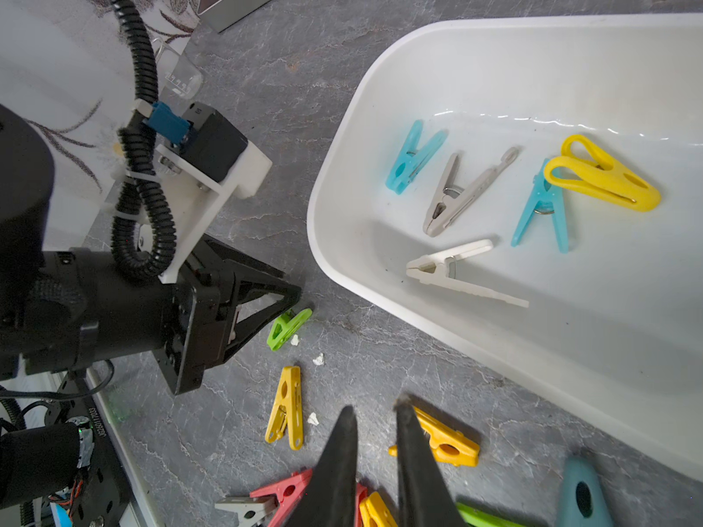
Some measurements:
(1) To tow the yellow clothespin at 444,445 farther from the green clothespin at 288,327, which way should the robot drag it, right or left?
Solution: Right
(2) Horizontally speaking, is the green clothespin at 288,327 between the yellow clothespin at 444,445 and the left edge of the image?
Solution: Yes
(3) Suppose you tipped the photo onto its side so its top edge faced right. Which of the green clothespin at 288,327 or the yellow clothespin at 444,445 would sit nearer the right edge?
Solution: The green clothespin
